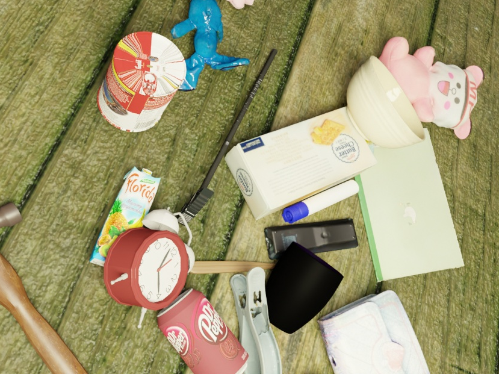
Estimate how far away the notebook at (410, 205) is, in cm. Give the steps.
Endpoints: (378, 146), (413, 275)
Actual span ≈ 22.3 cm
Span in pixels = √((413 − 378)² + (275 − 146)²) = 134 px
Focal length ≈ 550 px
Depth = focal length × actual span ÷ span in pixels = 550 × 22.3 ÷ 134 = 91.5 cm
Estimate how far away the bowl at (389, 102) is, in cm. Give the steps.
Endpoints: (369, 57), (419, 142)
Actual span ≈ 15.1 cm
Span in pixels = √((419 − 369)² + (142 − 57)²) = 99 px
Depth = focal length × actual span ÷ span in pixels = 550 × 15.1 ÷ 99 = 83.9 cm
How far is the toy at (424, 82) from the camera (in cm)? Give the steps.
Endpoints: (378, 58), (477, 99)
Actual span ≈ 19.0 cm
Span in pixels = √((477 − 378)² + (99 − 58)²) = 107 px
Depth = focal length × actual span ÷ span in pixels = 550 × 19.0 ÷ 107 = 97.7 cm
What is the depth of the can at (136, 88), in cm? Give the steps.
Endpoints: (166, 37), (111, 124)
Actual span ≈ 13.1 cm
Span in pixels = √((166 − 111)² + (124 − 37)²) = 103 px
Depth = focal length × actual span ÷ span in pixels = 550 × 13.1 ÷ 103 = 70.0 cm
